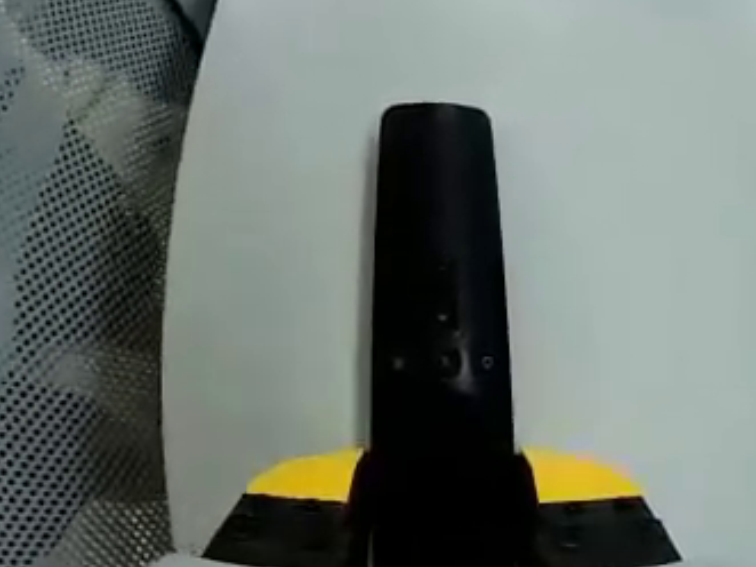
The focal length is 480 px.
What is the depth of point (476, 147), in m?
0.15
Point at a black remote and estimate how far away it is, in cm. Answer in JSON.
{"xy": [444, 497], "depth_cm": 10.7}
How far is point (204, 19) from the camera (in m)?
0.21
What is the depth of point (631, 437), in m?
0.13
